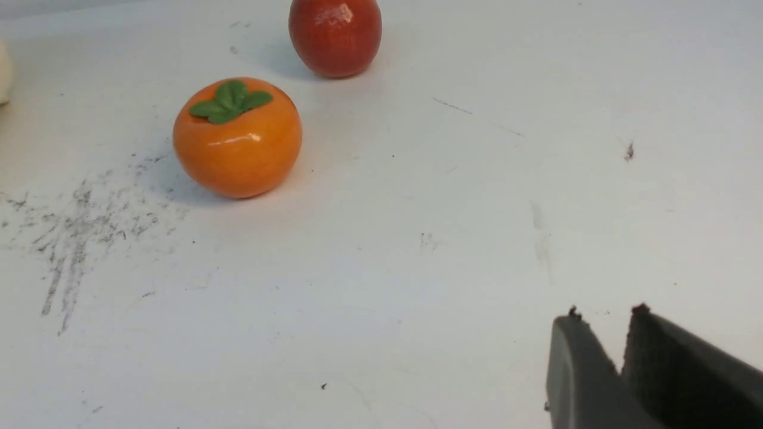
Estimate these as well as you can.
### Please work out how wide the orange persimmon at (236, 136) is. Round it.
8 centimetres

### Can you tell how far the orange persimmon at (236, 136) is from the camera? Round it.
33 centimetres

